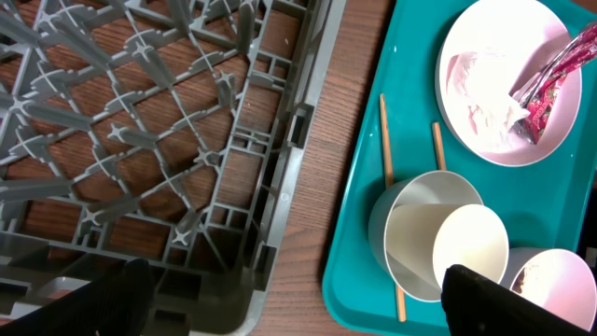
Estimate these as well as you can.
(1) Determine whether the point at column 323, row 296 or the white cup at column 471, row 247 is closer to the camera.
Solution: It looks like the white cup at column 471, row 247 is nearer.
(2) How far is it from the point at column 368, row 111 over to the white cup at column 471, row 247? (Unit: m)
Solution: About 0.150m apart.
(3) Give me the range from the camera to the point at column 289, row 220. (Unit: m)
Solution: Approximately 0.298m.
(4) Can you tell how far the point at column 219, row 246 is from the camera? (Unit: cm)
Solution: About 27.7cm from the camera.
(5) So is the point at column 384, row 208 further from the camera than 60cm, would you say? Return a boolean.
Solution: False
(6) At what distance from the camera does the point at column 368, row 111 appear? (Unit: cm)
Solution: Roughly 30.0cm from the viewpoint.
